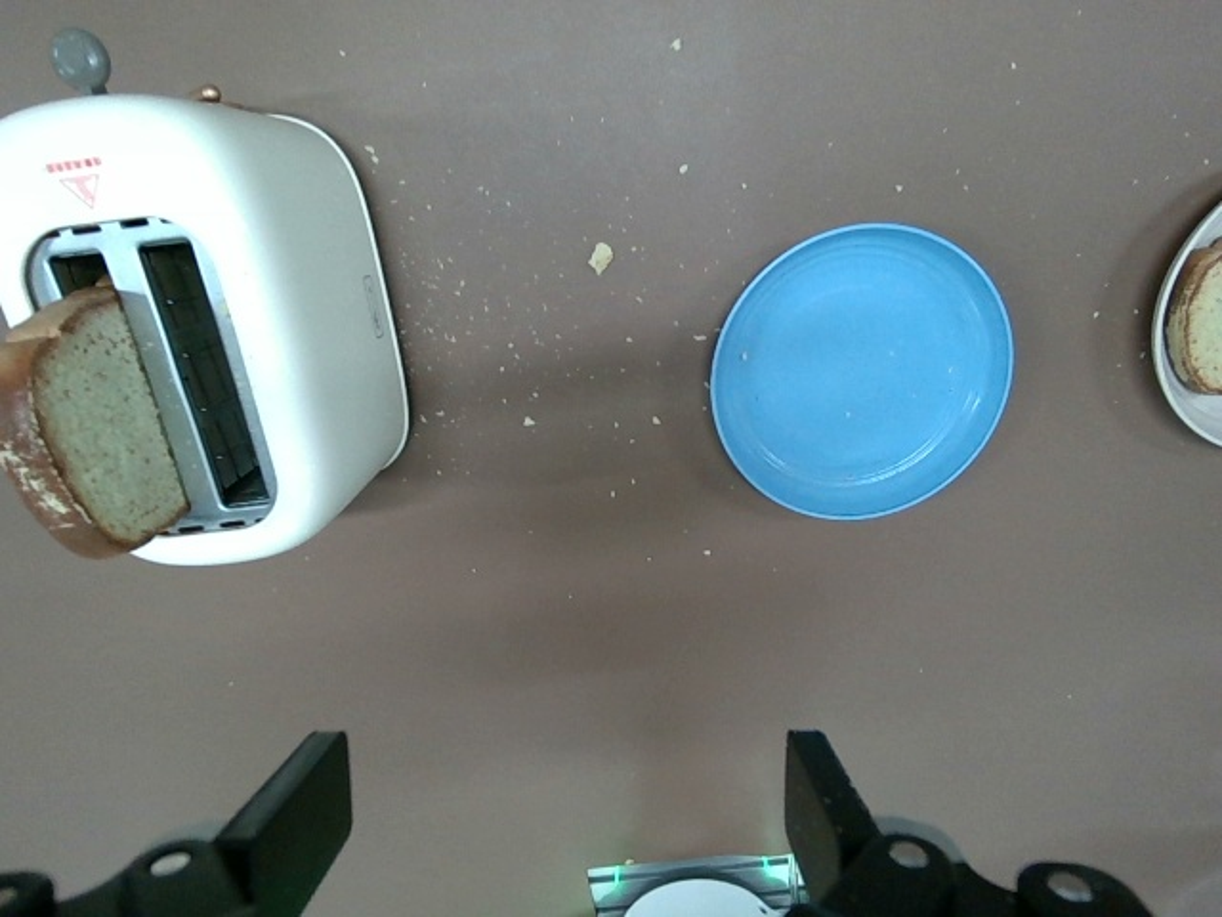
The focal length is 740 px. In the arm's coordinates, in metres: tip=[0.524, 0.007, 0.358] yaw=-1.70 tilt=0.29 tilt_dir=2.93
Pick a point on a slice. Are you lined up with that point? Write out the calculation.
Slice: at (86, 457)
Where the gripper would land: (613, 362)
Gap right in the picture ≈ -0.212 m
Gap up in the picture ≈ 0.015 m (as if seen from straight overhead; perspective puts the point's pixel below the landing spot)
Picture right, in the arm's axes = (cos(yaw), sin(yaw)) = (cos(-1.70), sin(-1.70)) = (-0.129, -0.992)
Picture up, in the arm's axes = (-sin(yaw), cos(yaw)) = (0.992, -0.129)
Move = gap right * picture right + gap up * picture up = -0.212 * (-0.129, -0.992) + 0.015 * (0.992, -0.129) = (0.042, 0.208) m
Target = tip + move = (0.524, 0.007) + (0.042, 0.208) = (0.566, 0.215) m
Length of the move = sqrt(0.042^2 + 0.208^2) = 0.212 m
Lined up (within 0.02 m)? 0.212 >= 0.02, so no
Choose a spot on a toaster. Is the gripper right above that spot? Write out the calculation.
Toaster: at (222, 214)
Where the gripper would land: (613, 362)
Gap right in the picture ≈ -0.166 m
Gap up in the picture ≈ 0.106 m
Picture right, in the arm's axes = (cos(yaw), sin(yaw)) = (cos(-1.70), sin(-1.70)) = (-0.129, -0.992)
Picture up, in the arm's axes = (-sin(yaw), cos(yaw)) = (0.992, -0.129)
Move = gap right * picture right + gap up * picture up = -0.166 * (-0.129, -0.992) + 0.106 * (0.992, -0.129) = (0.127, 0.151) m
Target = tip + move = (0.524, 0.007) + (0.127, 0.151) = (0.651, 0.158) m
Length of the move = sqrt(0.127^2 + 0.151^2) = 0.197 m
Lined up (within 0.02 m)? 0.197 >= 0.02, so no
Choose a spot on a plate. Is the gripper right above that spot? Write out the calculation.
Plate: at (863, 362)
Where the gripper would land: (613, 362)
Gap right in the picture ≈ 0.169 m
Gap up in the picture ≈ -0.001 m
Picture right, in the arm's axes = (cos(yaw), sin(yaw)) = (cos(-1.70), sin(-1.70)) = (-0.129, -0.992)
Picture up, in the arm's axes = (-sin(yaw), cos(yaw)) = (0.992, -0.129)
Move = gap right * picture right + gap up * picture up = 0.169 * (-0.129, -0.992) + (-0.001) * (0.992, -0.129) = (-0.023, -0.168) m
Target = tip + move = (0.524, 0.007) + (-0.023, -0.168) = (0.501, -0.161) m
Length of the move = sqrt((-0.023)^2 + (-0.168)^2) = 0.170 m
Lined up (within 0.02 m)? 0.170 >= 0.02, so no
